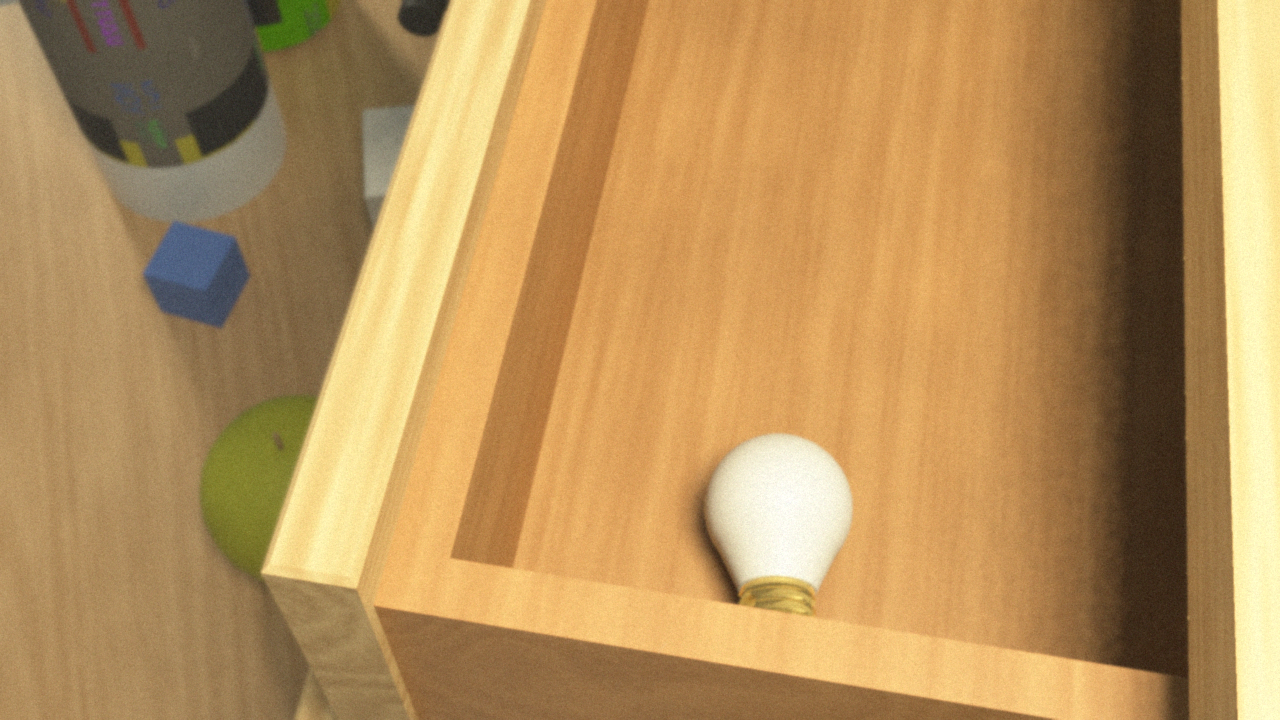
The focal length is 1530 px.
How far back from the bulb at (778, 520) is the block at (197, 274) along the optical axis? (in centimeters) Number only. 43
How far from the camera would you say point (105, 141) is? (in centimeters) Number only. 67
How far is point (232, 69) from me, looking through this camera? (in centimeters) Number only. 66
